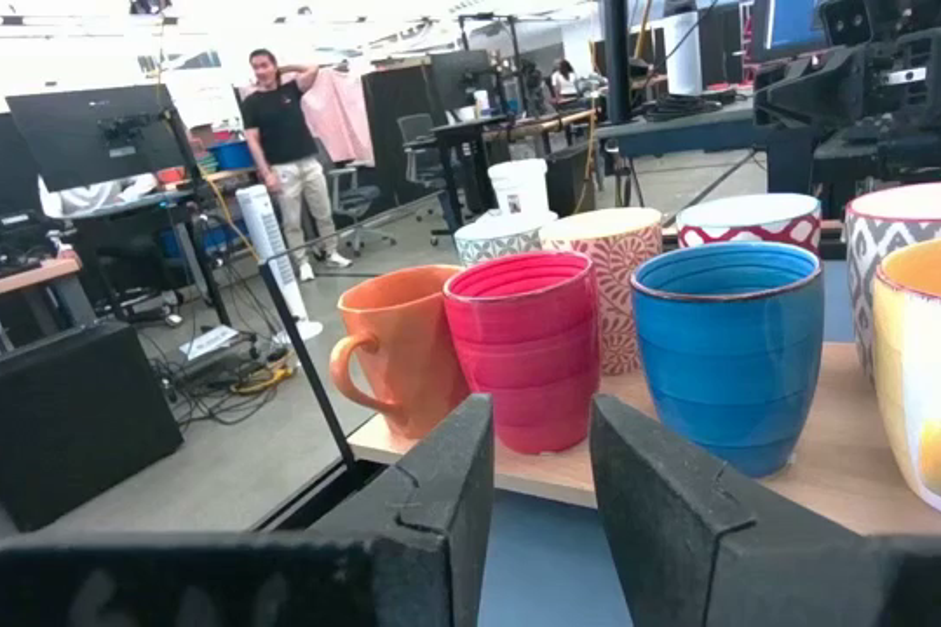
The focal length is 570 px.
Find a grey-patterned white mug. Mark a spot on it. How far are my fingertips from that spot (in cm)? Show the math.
Where the fingertips would meet: at (543, 418), depth ≈ 11.0 cm
Grey-patterned white mug: at (499, 235), depth ≈ 42.2 cm
Ahead = object depth - fingertip depth = 42.2 - 11.0 = 31.2 cm
Right of the fingertips ≈ -0.4 cm
Down from the fingertips ≈ -8.1 cm
Distance = sqrt(ahead^2 + right^2 + down^2) = sqrt(31.2^2 + (-0.4)^2 + (-8.1)^2) = 32.2 cm
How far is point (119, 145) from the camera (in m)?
2.741
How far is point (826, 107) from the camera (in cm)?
48.1
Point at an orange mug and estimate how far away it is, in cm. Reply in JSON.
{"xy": [426, 363], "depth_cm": 34.5}
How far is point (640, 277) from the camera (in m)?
0.285
